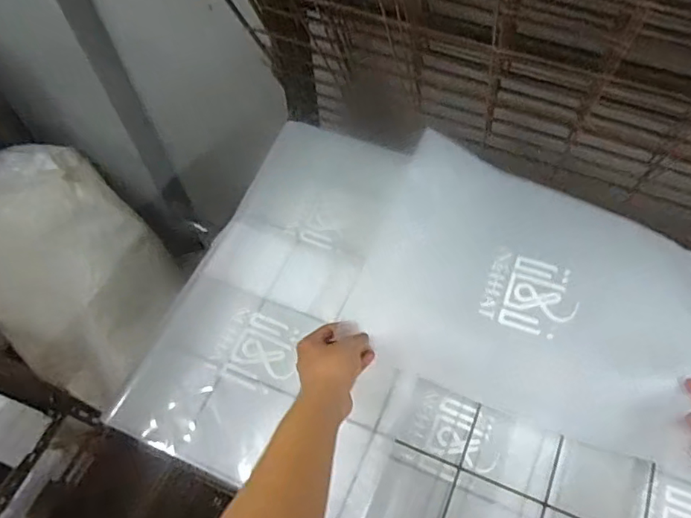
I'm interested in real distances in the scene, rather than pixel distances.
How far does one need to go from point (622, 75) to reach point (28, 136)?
141.4cm

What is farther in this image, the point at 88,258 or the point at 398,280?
the point at 88,258

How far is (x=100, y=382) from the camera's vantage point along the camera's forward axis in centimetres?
122.1

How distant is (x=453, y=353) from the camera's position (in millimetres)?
631

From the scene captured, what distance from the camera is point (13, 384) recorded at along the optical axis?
93.7 cm

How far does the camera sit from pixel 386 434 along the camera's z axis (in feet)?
1.994

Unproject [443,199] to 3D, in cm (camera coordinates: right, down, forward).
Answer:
(12.4, -7.6, 66.0)

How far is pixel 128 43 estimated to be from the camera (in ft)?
3.542

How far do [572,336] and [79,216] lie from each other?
990 mm

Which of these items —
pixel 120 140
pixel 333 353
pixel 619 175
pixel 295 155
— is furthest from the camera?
pixel 120 140

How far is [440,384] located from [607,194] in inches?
13.18

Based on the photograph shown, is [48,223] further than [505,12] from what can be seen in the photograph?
Yes

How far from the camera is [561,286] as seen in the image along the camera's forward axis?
0.621 m

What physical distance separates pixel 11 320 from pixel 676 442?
1231mm

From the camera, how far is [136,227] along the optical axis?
1.253 metres

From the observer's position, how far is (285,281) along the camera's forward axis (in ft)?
2.326

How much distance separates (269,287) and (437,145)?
11.30 inches

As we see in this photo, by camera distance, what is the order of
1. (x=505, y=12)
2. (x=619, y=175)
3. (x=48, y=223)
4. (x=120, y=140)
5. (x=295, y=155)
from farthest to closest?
(x=120, y=140)
(x=48, y=223)
(x=295, y=155)
(x=619, y=175)
(x=505, y=12)

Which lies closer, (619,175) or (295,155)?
(619,175)

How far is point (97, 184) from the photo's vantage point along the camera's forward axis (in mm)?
1211

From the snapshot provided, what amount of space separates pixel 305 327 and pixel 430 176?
0.251 metres

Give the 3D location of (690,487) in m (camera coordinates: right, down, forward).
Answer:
(0.385, 0.256, 0.568)

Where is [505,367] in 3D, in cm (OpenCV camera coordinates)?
(18.9, 12.8, 61.2)
